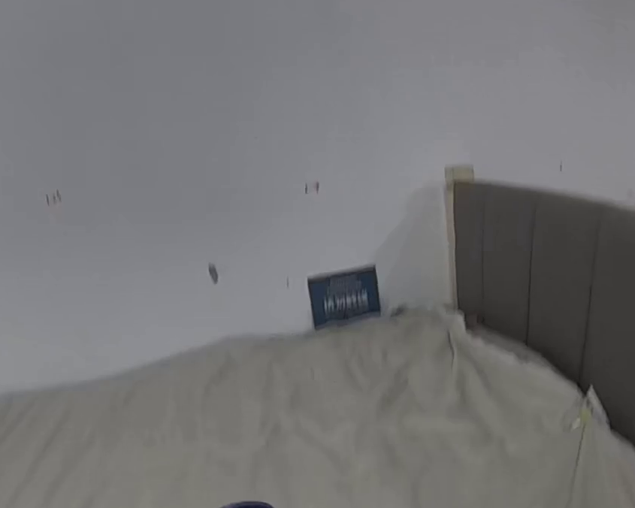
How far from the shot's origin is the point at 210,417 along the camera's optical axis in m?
0.679

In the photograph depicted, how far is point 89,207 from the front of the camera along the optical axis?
3.058 ft

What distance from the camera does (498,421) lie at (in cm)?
55.2

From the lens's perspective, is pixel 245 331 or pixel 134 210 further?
pixel 245 331

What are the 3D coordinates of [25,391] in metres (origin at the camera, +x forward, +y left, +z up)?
(0.955, 0.814, -0.346)

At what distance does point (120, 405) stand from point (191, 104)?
2.281ft

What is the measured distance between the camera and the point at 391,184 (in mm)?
1067

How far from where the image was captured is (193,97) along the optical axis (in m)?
0.945

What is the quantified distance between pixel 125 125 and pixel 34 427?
71.9 centimetres

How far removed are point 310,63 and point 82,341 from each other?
899 mm

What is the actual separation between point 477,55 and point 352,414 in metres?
0.968

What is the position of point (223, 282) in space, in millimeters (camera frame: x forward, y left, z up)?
(1027, 228, -66)

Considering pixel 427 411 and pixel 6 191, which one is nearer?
pixel 427 411

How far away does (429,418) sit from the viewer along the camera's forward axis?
0.590m

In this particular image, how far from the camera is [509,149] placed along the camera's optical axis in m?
1.110

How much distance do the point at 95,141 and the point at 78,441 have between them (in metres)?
0.682

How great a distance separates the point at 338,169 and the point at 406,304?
1.245 ft

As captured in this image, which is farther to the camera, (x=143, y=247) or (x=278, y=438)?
(x=143, y=247)

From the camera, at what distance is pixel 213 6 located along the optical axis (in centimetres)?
91.6

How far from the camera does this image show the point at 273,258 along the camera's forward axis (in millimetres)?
1043

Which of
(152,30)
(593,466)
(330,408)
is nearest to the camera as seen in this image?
(593,466)

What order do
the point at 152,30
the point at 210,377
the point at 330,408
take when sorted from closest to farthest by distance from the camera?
1. the point at 330,408
2. the point at 210,377
3. the point at 152,30

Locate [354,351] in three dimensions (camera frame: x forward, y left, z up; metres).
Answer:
(0.867, -0.078, -0.196)
